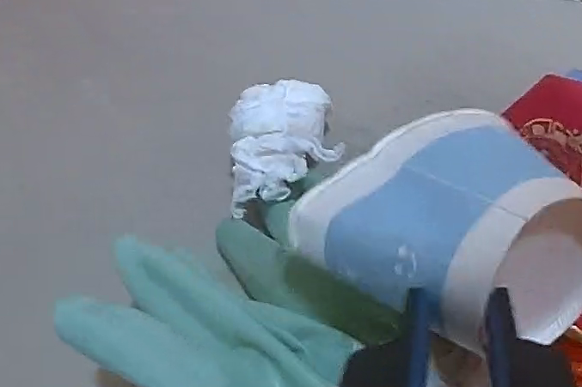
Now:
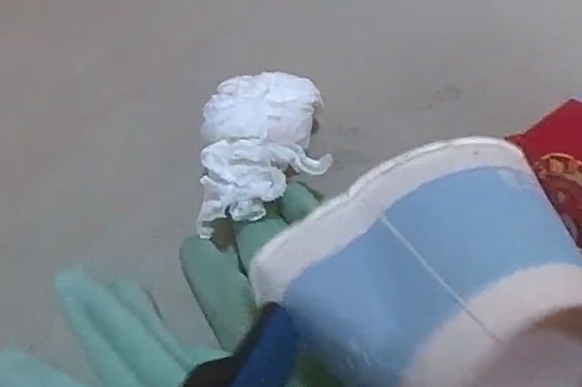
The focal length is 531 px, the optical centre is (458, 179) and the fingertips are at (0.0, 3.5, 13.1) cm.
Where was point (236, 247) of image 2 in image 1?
[264, 224]
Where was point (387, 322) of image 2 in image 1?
[427, 228]
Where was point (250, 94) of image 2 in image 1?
[271, 97]
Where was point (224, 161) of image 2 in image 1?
[251, 153]
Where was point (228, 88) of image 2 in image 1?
[251, 94]
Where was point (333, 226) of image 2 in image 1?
[362, 177]
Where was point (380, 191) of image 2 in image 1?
[398, 150]
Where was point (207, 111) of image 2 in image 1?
[234, 113]
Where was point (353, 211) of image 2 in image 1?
[377, 165]
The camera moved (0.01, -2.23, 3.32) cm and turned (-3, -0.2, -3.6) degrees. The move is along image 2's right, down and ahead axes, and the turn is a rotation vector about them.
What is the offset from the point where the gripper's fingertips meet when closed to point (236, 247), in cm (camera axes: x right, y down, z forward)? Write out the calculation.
Match in image 1: (264, 224)
Lens distortion: large, but it mostly cancels out here
Corrected for the turn = (264, 224) rotated by (3, 0.2, 3.6) degrees = (265, 184)
Disparity in y = 184 − 247 = -63 px
Pixels from centre = 184 − 179 = 5 px
Depth = (focal length × move down − pixels from centre × move ahead) ÷ disparity = (531 × (-2.23) − 5 × 3.32) ÷ (-63) = (-1184.13 − 16.6) ÷ (-63) = -1200.73 ÷ (-63) = 19.1 cm
Right of the camera ≈ -8.5 cm
Down from the camera ≈ 2.6 cm
From the fingertips = (right, down, depth) − fingertips = (-8.5, 2.6, 19.1) − (0.0, 3.5, 13.1) = (-8.5, -0.9, 6.0) cm
Between the fingers? no
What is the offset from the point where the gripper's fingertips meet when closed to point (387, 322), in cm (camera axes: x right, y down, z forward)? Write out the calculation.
Match in image 1: (427, 228)
Lens distortion: small
Corrected for the turn = (427, 228) rotated by (3, 0.2, 3.6) degrees = (427, 198)
Disparity in y = 198 − 322 = -124 px
Pixels from centre = 198 − 179 = 19 px
Depth = (focal length × move down − pixels from centre × move ahead) ÷ disparity = (531 × (-2.23) − 19 × 3.32) ÷ (-124) = (-1184.13 − 63.08) ÷ (-124) = -1247.21 ÷ (-124) = 10.1 cm
Right of the camera = (x − centre x) × depth ÷ focal length = (387 − 458) × 10.1 ÷ 531 = -1.4 cm
Down from the camera = (y − centre y) × depth ÷ focal length = (322 − 179) × 10.1 ÷ 531 = 2.7 cm
From the fingertips = (right, down, depth) − fingertips = (-1.4, 2.7, 10.1) − (0.0, 3.5, 13.1) = (-1.4, -0.8, -3.0) cm
Between the fingers? maybe
